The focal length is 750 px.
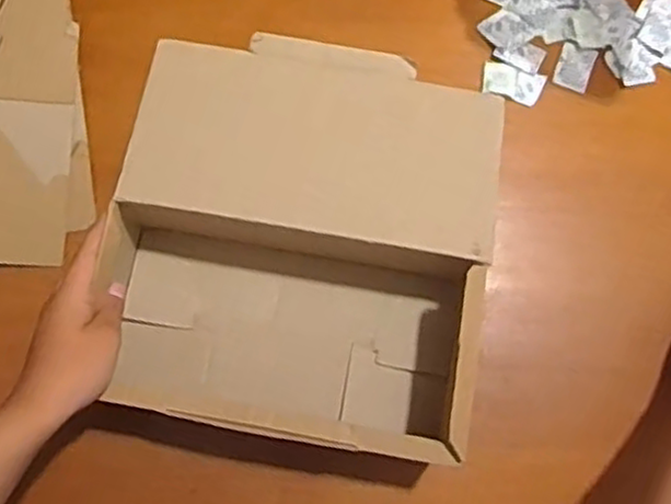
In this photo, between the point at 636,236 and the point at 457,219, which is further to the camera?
the point at 636,236

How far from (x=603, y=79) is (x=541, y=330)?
223 mm

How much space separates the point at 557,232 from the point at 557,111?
0.106 meters

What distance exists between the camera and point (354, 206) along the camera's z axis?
1.768ft

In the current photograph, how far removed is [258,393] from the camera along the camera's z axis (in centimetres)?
58.0

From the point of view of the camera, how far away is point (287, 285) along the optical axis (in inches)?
23.98

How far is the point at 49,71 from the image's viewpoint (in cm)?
61.0

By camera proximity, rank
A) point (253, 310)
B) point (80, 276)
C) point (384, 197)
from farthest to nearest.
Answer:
point (253, 310) > point (384, 197) > point (80, 276)

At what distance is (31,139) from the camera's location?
60.2cm

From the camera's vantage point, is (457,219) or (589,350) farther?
(589,350)

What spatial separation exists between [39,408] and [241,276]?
203 mm

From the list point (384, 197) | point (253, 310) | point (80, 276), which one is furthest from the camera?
point (253, 310)

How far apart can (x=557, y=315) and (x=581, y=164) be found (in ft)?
0.412

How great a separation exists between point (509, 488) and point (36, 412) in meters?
0.356

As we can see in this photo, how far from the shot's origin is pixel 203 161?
536mm

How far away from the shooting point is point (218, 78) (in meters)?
0.556

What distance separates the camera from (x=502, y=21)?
25.92 inches

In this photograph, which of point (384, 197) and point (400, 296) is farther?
point (400, 296)

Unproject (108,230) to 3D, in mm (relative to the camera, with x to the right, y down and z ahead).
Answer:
(-158, -15, 515)

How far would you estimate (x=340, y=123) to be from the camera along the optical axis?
559mm

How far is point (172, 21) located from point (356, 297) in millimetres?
289

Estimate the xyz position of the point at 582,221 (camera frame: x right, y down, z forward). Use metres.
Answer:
(0.200, -0.024, 0.618)

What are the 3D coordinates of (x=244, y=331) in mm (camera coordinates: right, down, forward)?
(-73, 63, 594)
